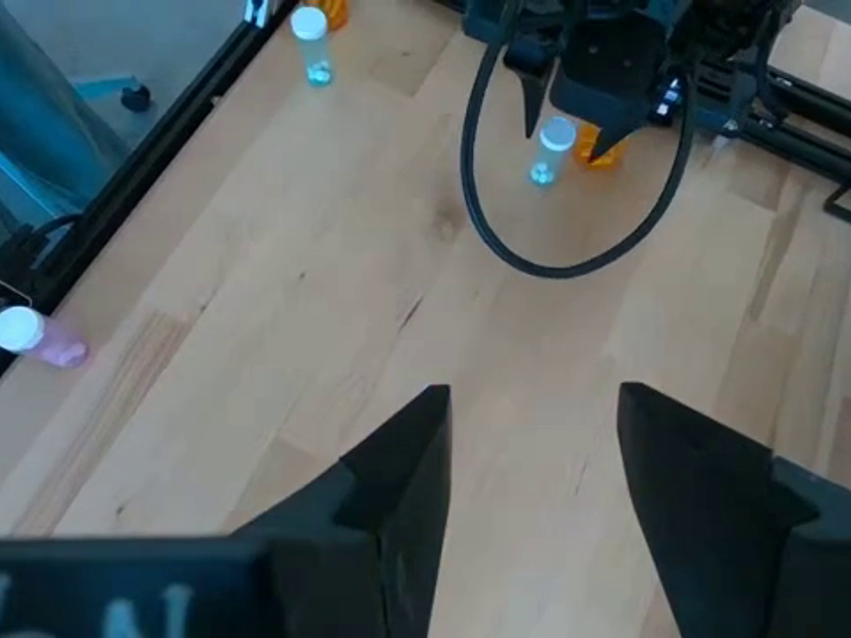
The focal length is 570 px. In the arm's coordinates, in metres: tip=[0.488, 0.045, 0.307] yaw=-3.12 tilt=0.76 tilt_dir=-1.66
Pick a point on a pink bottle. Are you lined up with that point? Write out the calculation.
Pink bottle: at (29, 334)
Spot straight below the gripper: (449, 513)
Gap right in the picture: about -0.265 m
Gap up in the picture: about 0.099 m
Picture right, in the arm's axes = (cos(yaw), sin(yaw)) = (cos(-3.12), sin(-3.12)) = (-1.000, -0.022)
Picture up, in the arm's axes = (-sin(yaw), cos(yaw)) = (0.022, -1.000)
Move = gap right * picture right + gap up * picture up = -0.265 * (-1.000, -0.022) + 0.099 * (0.022, -1.000) = (0.267, -0.093) m
Goal = tip + move = (0.488, 0.045) + (0.267, -0.093) = (0.755, -0.048) m
Distance to move = sqrt(0.267^2 + (-0.093)^2) = 0.283 m
Lined up (within 0.02 m)? 0.283 >= 0.02, so no
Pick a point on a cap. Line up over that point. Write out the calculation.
Cap: at (557, 133)
Spot straight below the gripper: (449, 513)
Gap right in the picture: about 0.072 m
Gap up in the picture: about 0.267 m
Picture right, in the arm's axes = (cos(yaw), sin(yaw)) = (cos(-3.12), sin(-3.12)) = (-1.000, -0.022)
Picture up, in the arm's axes = (-sin(yaw), cos(yaw)) = (0.022, -1.000)
Move = gap right * picture right + gap up * picture up = 0.072 * (-1.000, -0.022) + 0.267 * (0.022, -1.000) = (-0.066, -0.269) m
Goal = tip + move = (0.488, 0.045) + (-0.066, -0.269) = (0.422, -0.224) m
Distance to move = sqrt((-0.066)^2 + (-0.269)^2) = 0.277 m
Lined up before the move (within 0.02 m)? 0.277 >= 0.02, so no
